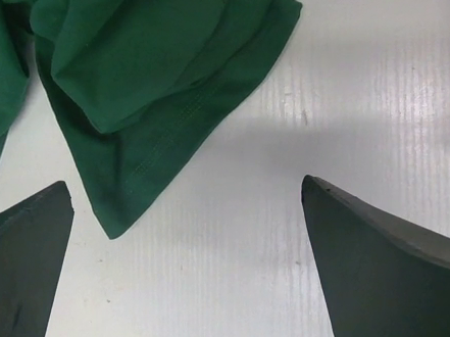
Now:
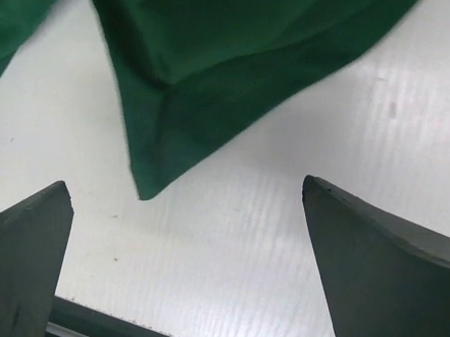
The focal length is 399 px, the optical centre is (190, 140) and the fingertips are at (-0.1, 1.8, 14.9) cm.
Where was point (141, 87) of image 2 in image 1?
[90, 142]
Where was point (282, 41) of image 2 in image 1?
[185, 80]
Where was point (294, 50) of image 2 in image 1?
[208, 85]
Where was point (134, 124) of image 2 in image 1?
[88, 174]
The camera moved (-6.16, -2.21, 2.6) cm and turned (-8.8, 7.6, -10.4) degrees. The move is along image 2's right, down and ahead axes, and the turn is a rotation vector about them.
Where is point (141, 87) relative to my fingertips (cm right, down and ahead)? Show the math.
Match in image 1: (90, 142)
Lens distortion: small
With the camera's turn undone = (90, 142) rotated by (8.8, -7.6, 10.4) degrees = (37, 55)
Shift in x = 37 - 141 = -104 px
Pixels from centre = 37 - 190 = -153 px
Depth = (focal length * move right - pixels from centre * move ahead) / shift = (399 * (-6.16) - (-153) * 2.6) / (-104) = (-2457.84 - (-397.8)) / (-104) = -2060.04 / (-104) = 19.8 cm
Right of the camera = (x - centre x) * depth / focal length = (141 - 190) * 19.8 / 399 = -2.4 cm
Down from the camera = (y - centre y) * depth / focal length = (87 - 140) * 19.8 / 399 = -2.6 cm
Offset = (right, down, depth) - fingertips = (-2.4, -2.6, 19.8) - (-0.1, 1.8, 14.9) = (-2.3, -4.4, 4.9) cm
Between the fingers? no
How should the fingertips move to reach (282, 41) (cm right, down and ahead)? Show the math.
Match in image 1: (185, 80)
Lens distortion: small
With the camera's turn undone = (185, 80) rotated by (8.8, -7.6, 10.4) degrees = (148, 10)
Shift in x = 148 - 282 = -134 px
Pixels from centre = 148 - 190 = -42 px
Depth = (focal length * move right - pixels from centre * move ahead) / shift = (399 * (-6.16) - (-42) * 2.6) / (-134) = (-2457.84 - (-109.2)) / (-134) = -2348.64 / (-134) = 17.5 cm
Right of the camera = (x - centre x) * depth / focal length = (282 - 190) * 17.5 / 399 = 4.0 cm
Down from the camera = (y - centre y) * depth / focal length = (41 - 140) * 17.5 / 399 = -4.3 cm
Offset = (right, down, depth) - fingertips = (4.0, -4.3, 17.5) - (-0.1, 1.8, 14.9) = (4.1, -6.1, 2.6) cm
Between the fingers? no
